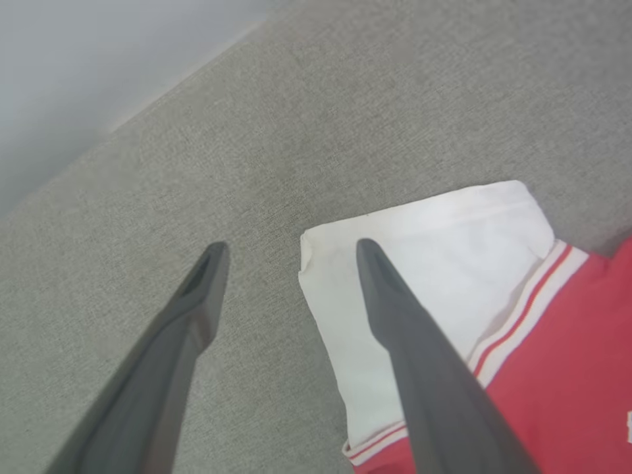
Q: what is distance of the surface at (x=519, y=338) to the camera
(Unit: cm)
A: 18.7
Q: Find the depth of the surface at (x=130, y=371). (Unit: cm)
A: 6.4
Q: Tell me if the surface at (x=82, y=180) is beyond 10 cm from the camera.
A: yes
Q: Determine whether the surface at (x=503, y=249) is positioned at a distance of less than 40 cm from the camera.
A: yes
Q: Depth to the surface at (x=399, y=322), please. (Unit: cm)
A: 7.6
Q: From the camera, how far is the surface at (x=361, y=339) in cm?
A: 19.6
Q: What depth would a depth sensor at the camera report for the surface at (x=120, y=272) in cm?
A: 21.5
